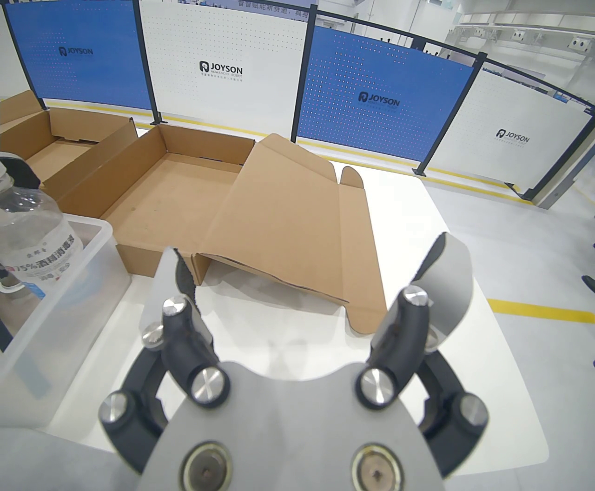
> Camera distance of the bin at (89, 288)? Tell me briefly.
Roughly 0.21 metres from the viewpoint.
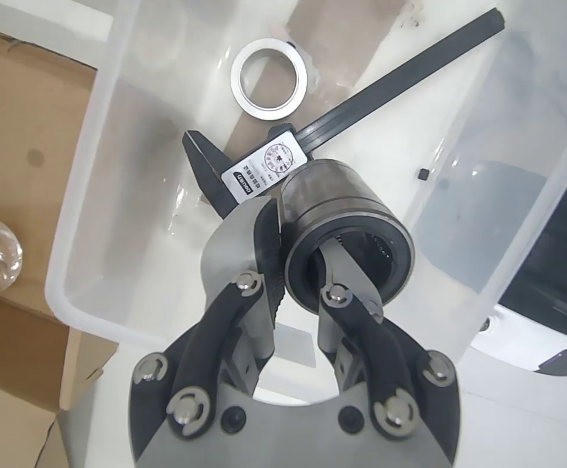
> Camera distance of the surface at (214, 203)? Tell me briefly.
Roughly 0.19 metres from the viewpoint.
